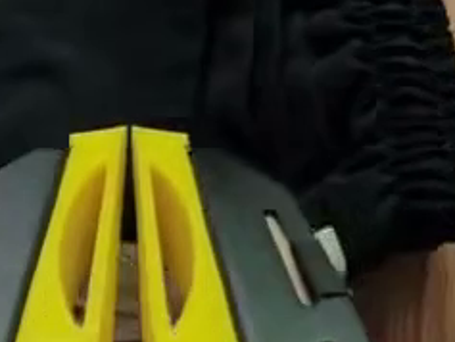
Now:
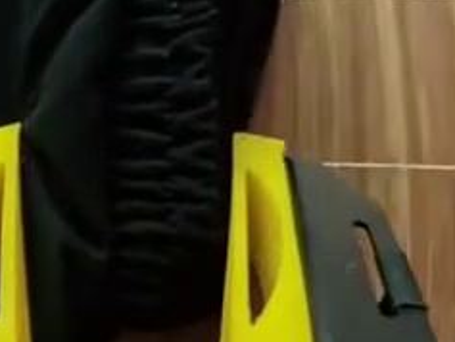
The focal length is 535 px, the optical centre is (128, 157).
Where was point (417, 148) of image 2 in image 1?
hidden
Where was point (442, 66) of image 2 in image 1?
hidden
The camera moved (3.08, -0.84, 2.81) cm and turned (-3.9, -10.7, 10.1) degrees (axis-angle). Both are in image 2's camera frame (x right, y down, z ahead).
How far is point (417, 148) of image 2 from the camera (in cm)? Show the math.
Same point in image 1: hidden, so can't triangulate
Depth by eye ≈ 17.5 cm
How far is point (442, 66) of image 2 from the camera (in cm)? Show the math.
Same point in image 1: hidden, so can't triangulate
Depth by eye ≈ 18.1 cm
